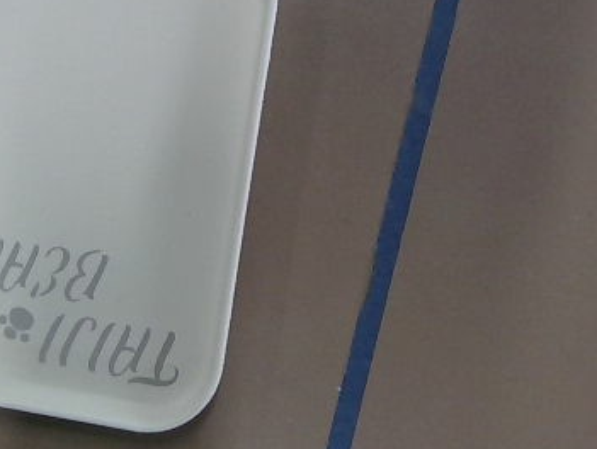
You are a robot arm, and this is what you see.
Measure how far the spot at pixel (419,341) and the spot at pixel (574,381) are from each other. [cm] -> 6.6 centimetres
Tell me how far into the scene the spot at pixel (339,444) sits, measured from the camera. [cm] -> 34.7 centimetres
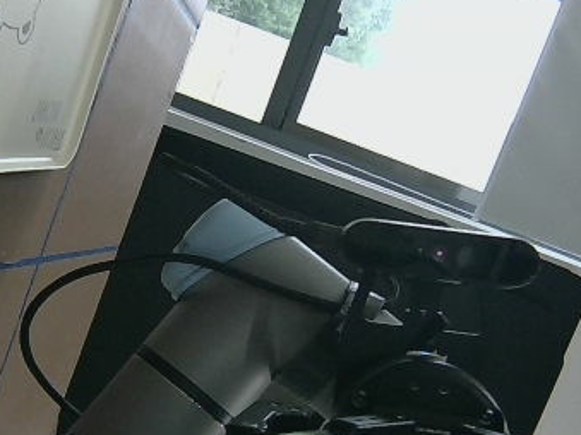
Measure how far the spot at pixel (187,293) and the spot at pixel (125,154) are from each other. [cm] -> 74.7 centimetres
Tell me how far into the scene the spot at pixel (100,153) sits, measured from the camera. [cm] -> 106.9 centimetres
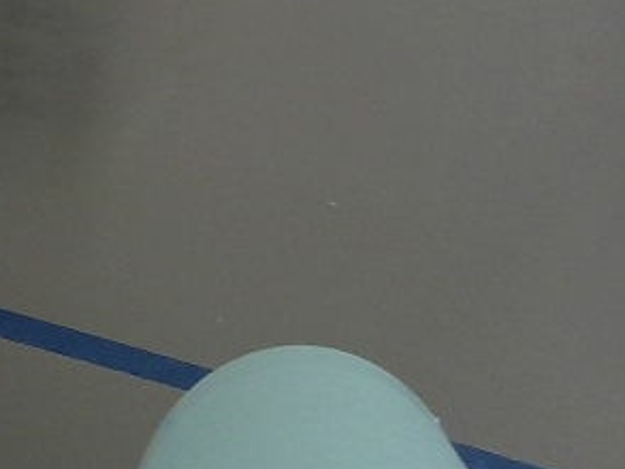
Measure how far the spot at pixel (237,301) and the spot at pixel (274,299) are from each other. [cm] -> 1.4 centimetres
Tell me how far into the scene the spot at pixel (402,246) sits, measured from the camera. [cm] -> 39.2 centimetres
